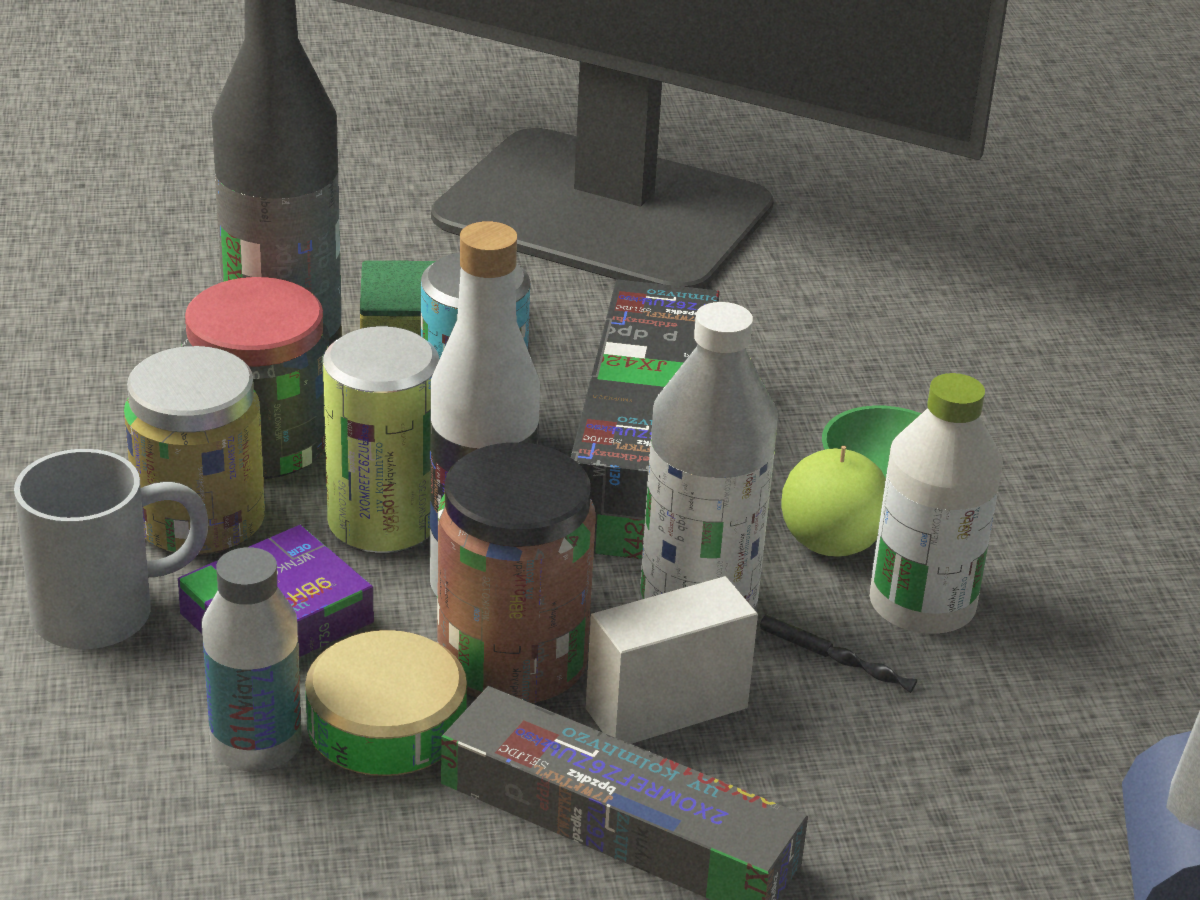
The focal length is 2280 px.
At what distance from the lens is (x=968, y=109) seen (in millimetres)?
1519

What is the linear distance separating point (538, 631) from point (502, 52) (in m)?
0.826

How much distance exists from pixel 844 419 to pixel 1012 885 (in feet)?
1.256

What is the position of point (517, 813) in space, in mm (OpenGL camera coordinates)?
(-42, -187, -1171)

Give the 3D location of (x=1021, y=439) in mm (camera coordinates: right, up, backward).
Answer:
(273, 7, -1476)

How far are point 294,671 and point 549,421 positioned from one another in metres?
0.346

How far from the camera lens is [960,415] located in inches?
48.91

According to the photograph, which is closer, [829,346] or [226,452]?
[226,452]

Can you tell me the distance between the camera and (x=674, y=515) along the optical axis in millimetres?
1244

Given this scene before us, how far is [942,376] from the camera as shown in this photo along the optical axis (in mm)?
1259

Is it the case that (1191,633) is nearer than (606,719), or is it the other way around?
(606,719)

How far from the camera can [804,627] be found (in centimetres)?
130.9

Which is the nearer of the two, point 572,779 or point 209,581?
point 572,779

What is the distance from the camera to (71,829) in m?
1.151

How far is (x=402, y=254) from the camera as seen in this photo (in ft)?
5.355

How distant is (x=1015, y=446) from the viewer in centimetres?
146.9

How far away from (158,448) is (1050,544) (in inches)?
21.07
